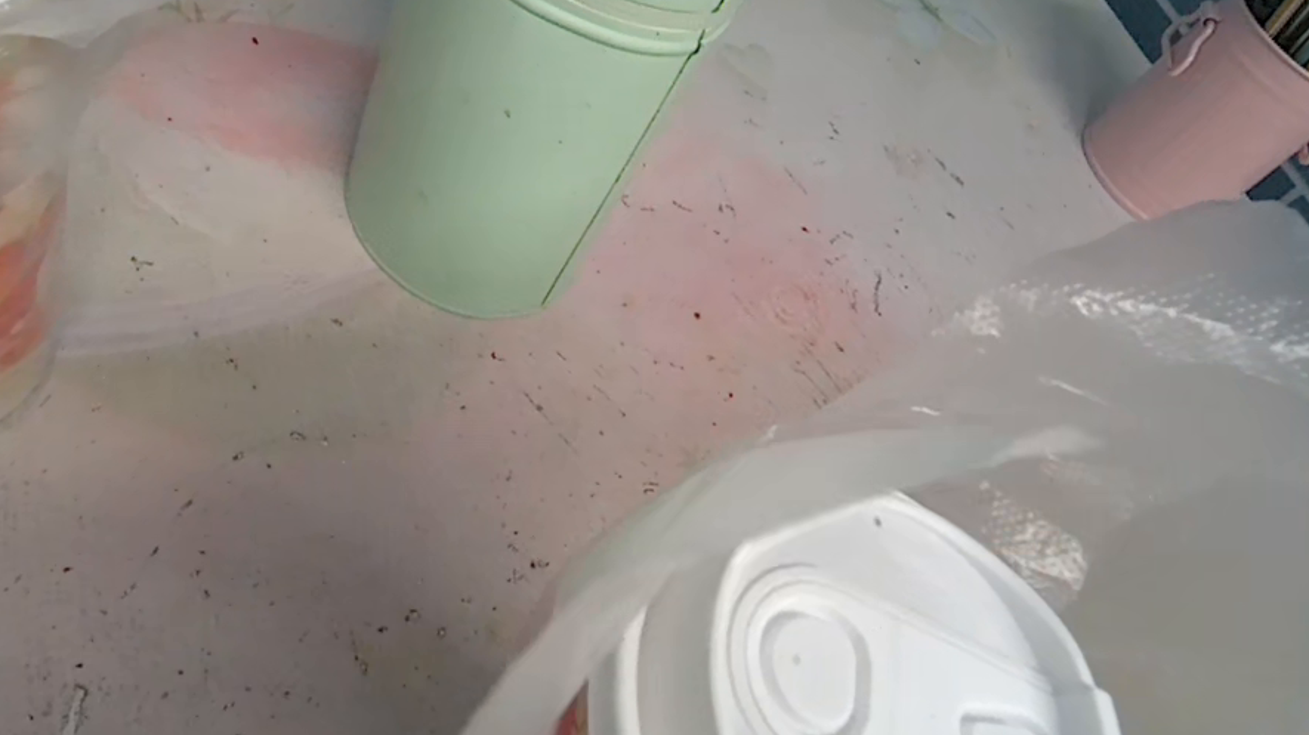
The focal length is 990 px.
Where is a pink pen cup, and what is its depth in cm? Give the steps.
Pixel: (1225, 107)
Opposite edges: (1162, 57), (1278, 164)
Span in the image = √((1278 - 1162)² + (164 - 57)²) = 158 px
True span ≈ 8.9 cm
Depth = focal length · true span / span in the image = 990 · 8.9 / 158 = 55.8 cm
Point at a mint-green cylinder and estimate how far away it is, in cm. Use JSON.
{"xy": [545, 40], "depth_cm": 29.7}
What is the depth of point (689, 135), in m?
0.502
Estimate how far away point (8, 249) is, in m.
0.242
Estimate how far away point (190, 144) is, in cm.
38.7
